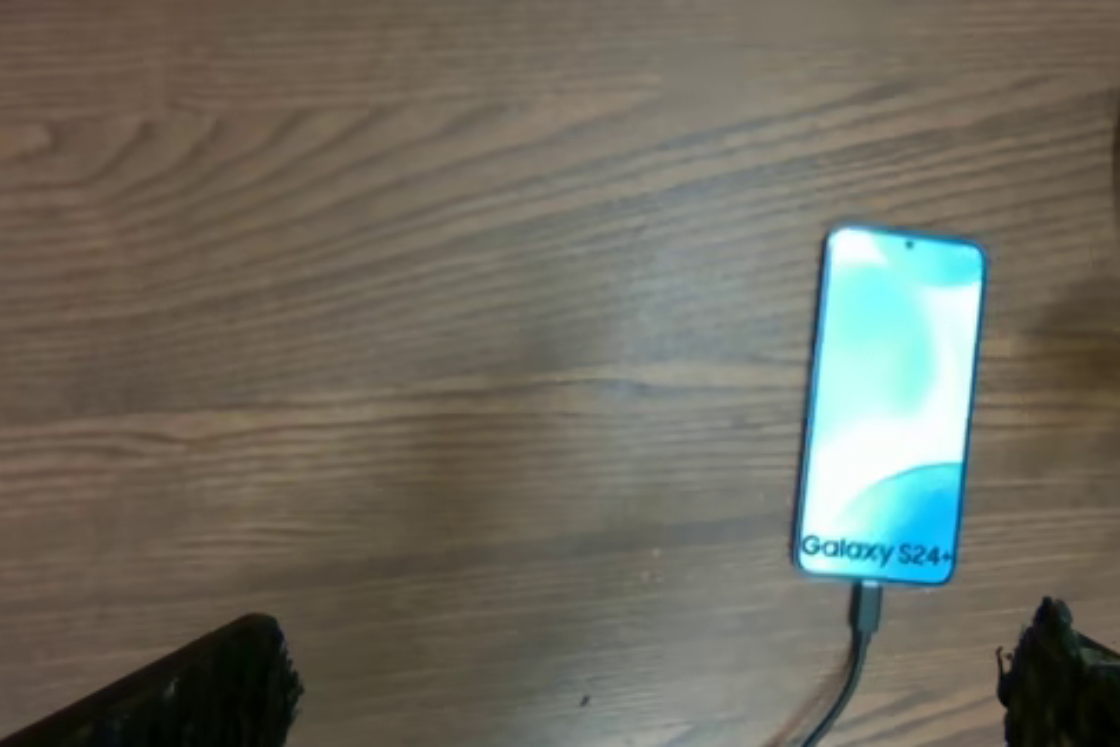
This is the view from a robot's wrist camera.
Edge to edge, how wide is the phone?
a. 415 mm b. 236 mm c. 76 mm d. 134 mm
c. 76 mm
Next: overall length of the phone.
a. 296 mm b. 82 mm c. 156 mm
c. 156 mm
